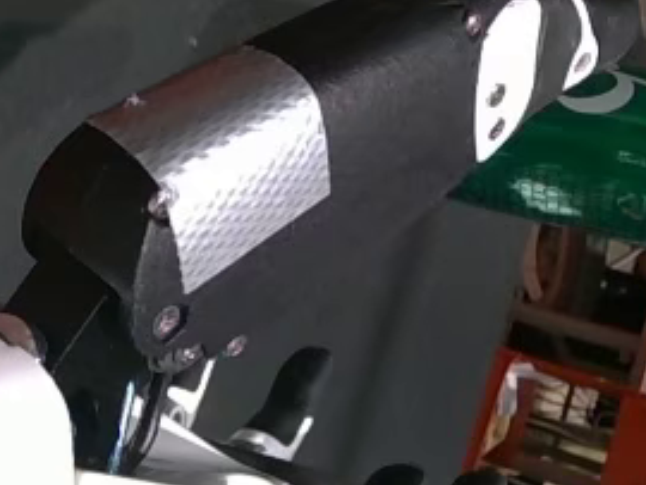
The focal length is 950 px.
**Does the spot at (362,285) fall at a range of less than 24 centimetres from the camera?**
no

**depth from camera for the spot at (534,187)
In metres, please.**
Looks like 0.280 metres.

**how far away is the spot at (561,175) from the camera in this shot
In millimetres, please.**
I'd say 274 millimetres.

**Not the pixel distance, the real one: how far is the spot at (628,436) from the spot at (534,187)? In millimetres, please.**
approx 1325 millimetres

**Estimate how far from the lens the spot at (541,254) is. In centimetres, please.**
Roughly 231.1 centimetres from the viewpoint.

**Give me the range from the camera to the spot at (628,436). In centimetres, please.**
It's roughly 149.9 centimetres from the lens.

